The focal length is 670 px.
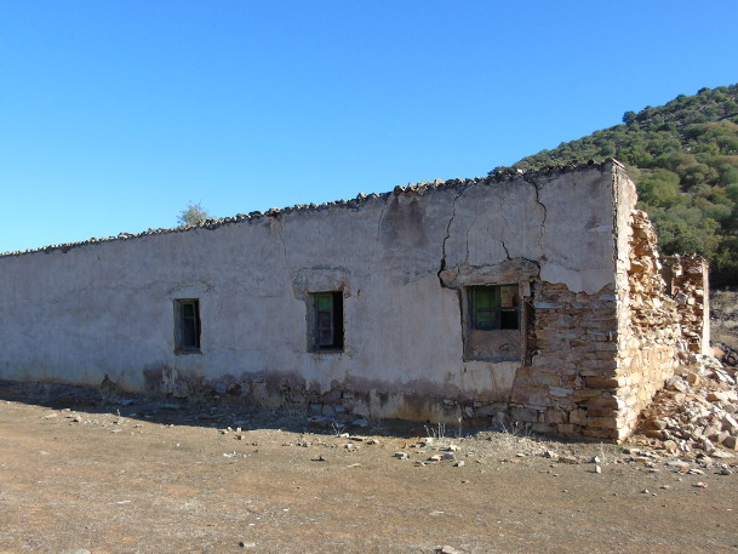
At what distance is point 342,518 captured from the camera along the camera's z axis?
18.0 ft

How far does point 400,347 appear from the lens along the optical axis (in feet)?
32.7

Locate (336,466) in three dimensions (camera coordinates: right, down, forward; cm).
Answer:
(-38, 219, 766)

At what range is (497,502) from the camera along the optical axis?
6082mm

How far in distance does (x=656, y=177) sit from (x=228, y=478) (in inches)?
1255

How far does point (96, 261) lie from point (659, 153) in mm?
33733

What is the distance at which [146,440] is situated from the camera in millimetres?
9439

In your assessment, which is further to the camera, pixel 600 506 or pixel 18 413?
pixel 18 413

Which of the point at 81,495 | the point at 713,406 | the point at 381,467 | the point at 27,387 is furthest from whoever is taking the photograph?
the point at 27,387

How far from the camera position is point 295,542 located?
4.77 metres

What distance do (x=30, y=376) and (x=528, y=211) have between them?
1267 cm

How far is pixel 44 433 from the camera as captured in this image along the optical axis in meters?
9.99

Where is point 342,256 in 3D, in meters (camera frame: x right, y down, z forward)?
(-0.42, -0.32, 10.63)

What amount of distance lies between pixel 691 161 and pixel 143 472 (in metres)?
35.6

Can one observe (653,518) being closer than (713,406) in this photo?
Yes

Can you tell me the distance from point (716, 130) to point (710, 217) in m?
13.4

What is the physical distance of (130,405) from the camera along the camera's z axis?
1270 centimetres

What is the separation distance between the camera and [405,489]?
21.6ft

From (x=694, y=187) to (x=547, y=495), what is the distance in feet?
104

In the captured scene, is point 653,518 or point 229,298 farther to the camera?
point 229,298

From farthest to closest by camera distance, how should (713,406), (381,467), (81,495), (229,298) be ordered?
(229,298) → (713,406) → (381,467) → (81,495)

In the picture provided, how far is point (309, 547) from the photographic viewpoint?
4655 millimetres

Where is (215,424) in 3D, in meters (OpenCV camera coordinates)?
(-2.48, 2.38, 10.68)
